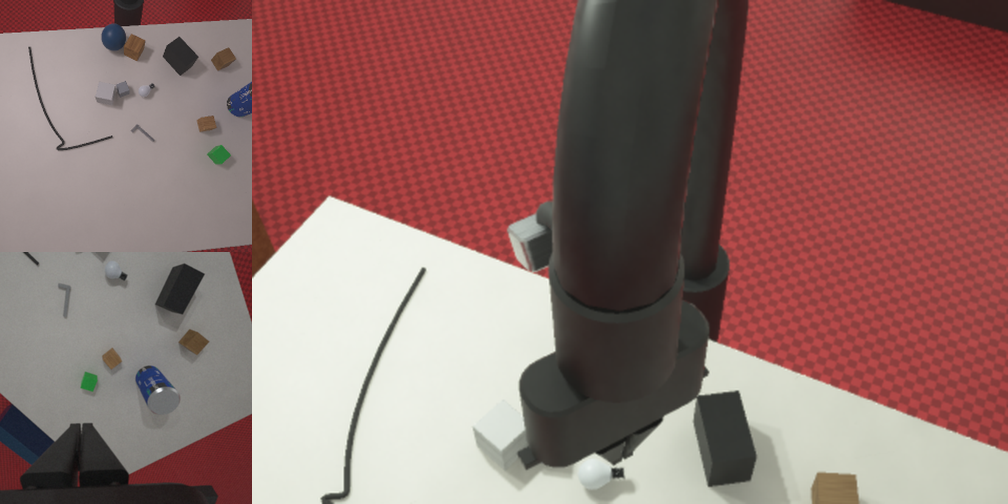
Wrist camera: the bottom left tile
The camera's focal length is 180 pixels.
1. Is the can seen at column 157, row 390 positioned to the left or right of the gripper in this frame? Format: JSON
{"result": "right"}
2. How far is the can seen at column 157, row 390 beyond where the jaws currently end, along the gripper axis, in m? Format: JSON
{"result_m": 0.201}
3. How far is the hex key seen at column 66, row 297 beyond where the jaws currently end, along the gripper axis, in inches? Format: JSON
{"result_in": 12.3}
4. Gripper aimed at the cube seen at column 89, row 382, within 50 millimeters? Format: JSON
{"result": false}
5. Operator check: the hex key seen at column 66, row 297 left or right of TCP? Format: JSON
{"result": "left"}
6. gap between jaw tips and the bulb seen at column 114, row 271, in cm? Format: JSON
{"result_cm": 32.1}
